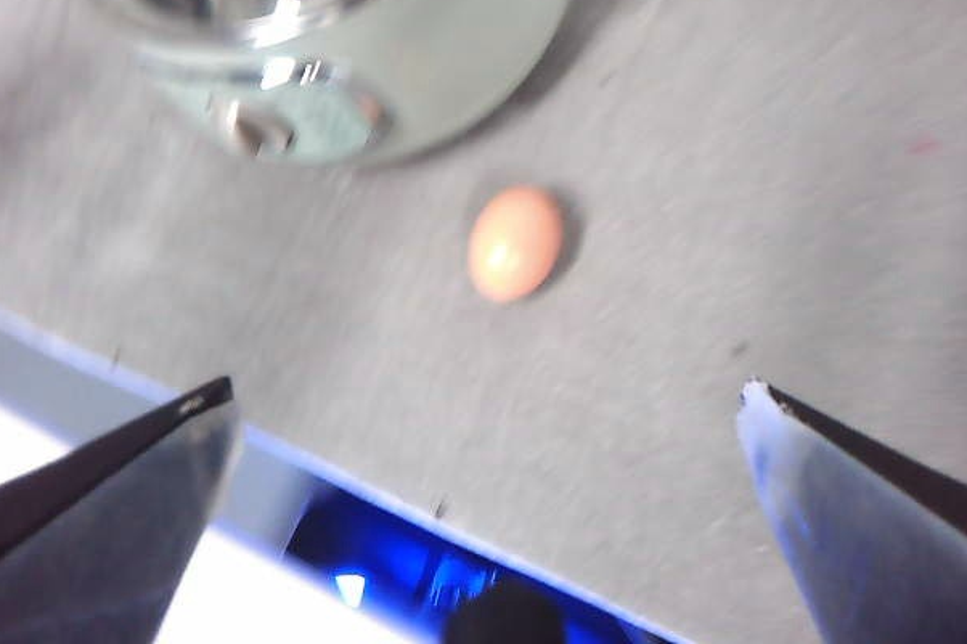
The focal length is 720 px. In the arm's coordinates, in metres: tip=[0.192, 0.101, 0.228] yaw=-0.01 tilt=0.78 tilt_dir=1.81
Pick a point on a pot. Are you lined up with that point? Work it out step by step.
Pot: pixel (325, 16)
Where the gripper would land if it went straight down: (600, 488)
Gap right in the image ≈ -0.090 m
Gap up in the image ≈ 0.171 m
Image right, in the arm's axes = (cos(yaw), sin(yaw)) = (cos(-0.01), sin(-0.01)) = (1.000, -0.010)
Image up, in the arm's axes = (-sin(yaw), cos(yaw)) = (0.010, 1.000)
Move = gap right × image right + gap up × image up = -0.090 × (1.000, -0.010) + 0.171 × (0.010, 1.000) = (-0.088, 0.172) m
Goal = tip + move = (0.192, 0.101) + (-0.088, 0.172) = (0.104, 0.273) m
Length of the move = √((-0.088)² + 0.172²) = 0.193 m
Lined up (within 0.02 m)? 0.193 ≥ 0.02, so no
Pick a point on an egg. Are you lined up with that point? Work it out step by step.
Egg: pixel (518, 230)
Where the gripper would land if it went straight down: (600, 488)
Gap right in the image ≈ -0.031 m
Gap up in the image ≈ 0.116 m
Image right, in the arm's axes = (cos(yaw), sin(yaw)) = (cos(-0.01), sin(-0.01)) = (1.000, -0.010)
Image up, in the arm's axes = (-sin(yaw), cos(yaw)) = (0.010, 1.000)
Move = gap right × image right + gap up × image up = -0.031 × (1.000, -0.010) + 0.116 × (0.010, 1.000) = (-0.030, 0.116) m
Goal = tip + move = (0.192, 0.101) + (-0.030, 0.116) = (0.162, 0.217) m
Length of the move = √((-0.030)² + 0.116²) = 0.120 m
Lined up (within 0.02 m)? 0.120 ≥ 0.02, so no
